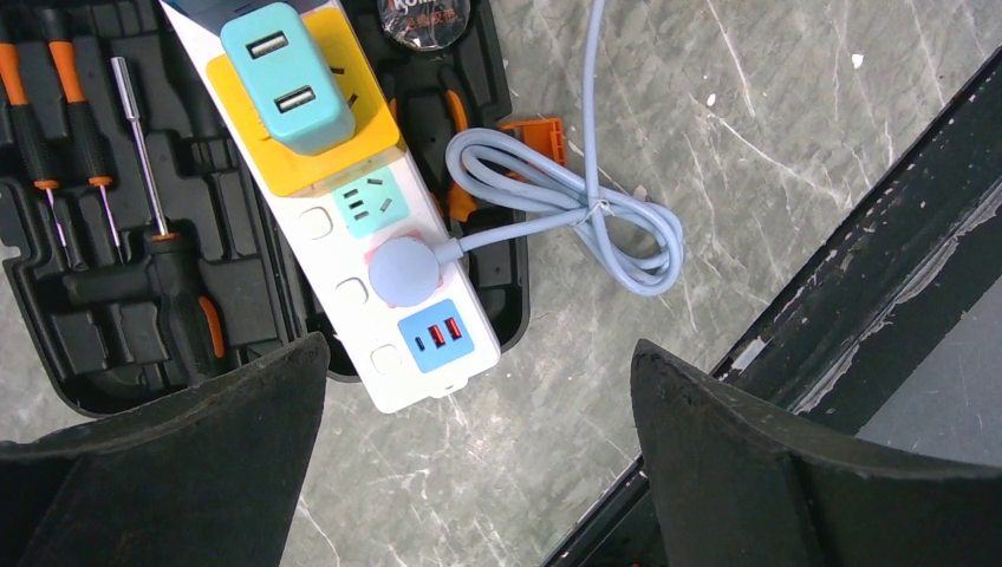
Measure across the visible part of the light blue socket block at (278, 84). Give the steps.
Actual size ≈ 2.6 cm
Endpoints: (252, 99), (325, 61)
Size in the image = √((325 - 252)² + (99 - 61)²) = 82 px
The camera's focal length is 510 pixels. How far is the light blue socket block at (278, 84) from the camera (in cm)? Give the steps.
Distance = focal length × actual size / size in the image = 510 × 2.6 / 82 = 16.2 cm
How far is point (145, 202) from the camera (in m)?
0.299
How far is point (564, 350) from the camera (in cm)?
36.4
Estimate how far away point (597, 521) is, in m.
0.392
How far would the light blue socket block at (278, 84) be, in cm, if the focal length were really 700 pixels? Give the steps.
Distance = focal length × actual size / size in the image = 700 × 2.6 / 82 = 22.2 cm
